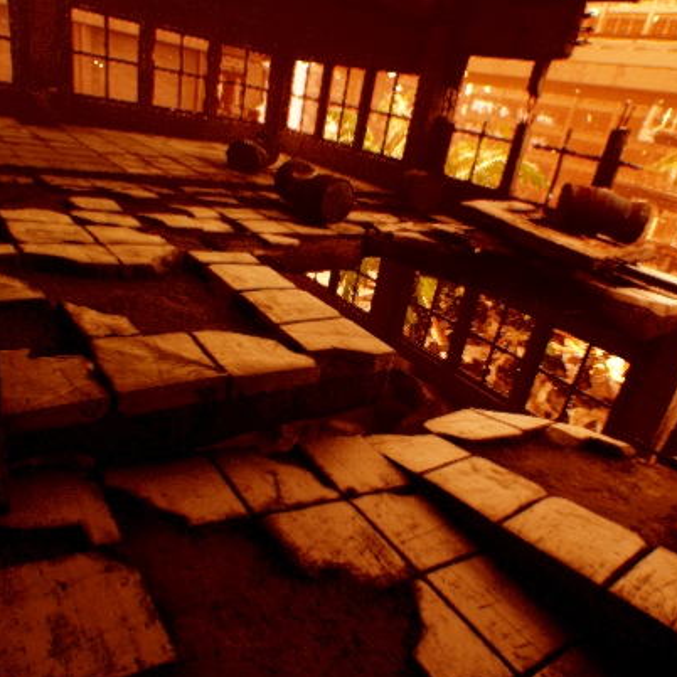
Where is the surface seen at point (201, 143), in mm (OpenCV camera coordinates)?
(-2811, -4002, 11261)

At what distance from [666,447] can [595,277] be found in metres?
2.28

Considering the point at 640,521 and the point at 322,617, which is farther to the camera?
the point at 640,521

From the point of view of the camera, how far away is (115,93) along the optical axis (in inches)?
890

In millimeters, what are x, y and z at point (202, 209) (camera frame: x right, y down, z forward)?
(-1516, -1446, 6132)

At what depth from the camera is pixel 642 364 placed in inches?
264

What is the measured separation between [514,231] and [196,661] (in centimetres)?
542

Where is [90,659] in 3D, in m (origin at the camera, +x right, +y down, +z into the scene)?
(-0.73, 0.95, 1.58)

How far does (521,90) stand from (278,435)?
63.4m

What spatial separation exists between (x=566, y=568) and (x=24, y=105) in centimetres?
1032

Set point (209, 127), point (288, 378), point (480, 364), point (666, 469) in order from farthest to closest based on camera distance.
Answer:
point (480, 364)
point (209, 127)
point (666, 469)
point (288, 378)

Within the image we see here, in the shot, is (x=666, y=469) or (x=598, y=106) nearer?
(x=666, y=469)

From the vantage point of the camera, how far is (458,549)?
2.67 meters

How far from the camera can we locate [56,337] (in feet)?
9.20

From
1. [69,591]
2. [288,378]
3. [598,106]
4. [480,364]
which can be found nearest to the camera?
[69,591]

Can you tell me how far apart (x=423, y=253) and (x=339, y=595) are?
4.87m

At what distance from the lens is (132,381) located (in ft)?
7.85

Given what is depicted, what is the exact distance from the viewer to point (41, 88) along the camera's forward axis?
9686 mm

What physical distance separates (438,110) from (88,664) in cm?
906

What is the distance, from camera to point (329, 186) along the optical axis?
635 centimetres

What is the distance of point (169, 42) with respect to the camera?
74.3ft

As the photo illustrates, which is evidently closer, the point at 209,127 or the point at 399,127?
the point at 209,127

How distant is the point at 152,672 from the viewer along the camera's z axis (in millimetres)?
1619
